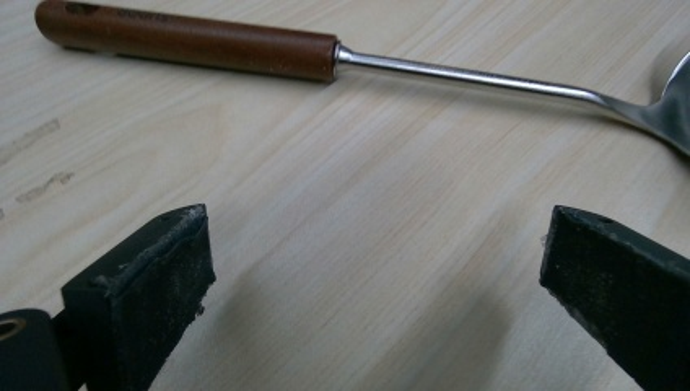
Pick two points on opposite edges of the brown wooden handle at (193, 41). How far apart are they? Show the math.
Physical size ≈ 12.3 cm
Endpoints: (36, 21), (333, 59)
Size in the image = √((333 - 36)² + (59 - 21)²) = 299 px
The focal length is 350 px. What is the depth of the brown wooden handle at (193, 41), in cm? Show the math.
Distance = focal length · physical size / size in the image = 350 · 12.3 / 299 = 14.4 cm
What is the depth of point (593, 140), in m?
0.138
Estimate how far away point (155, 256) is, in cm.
6.5
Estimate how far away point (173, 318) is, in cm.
7.1
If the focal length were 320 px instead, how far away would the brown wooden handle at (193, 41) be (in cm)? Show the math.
Distance = focal length · physical size / size in the image = 320 · 12.3 / 299 = 13.2 cm
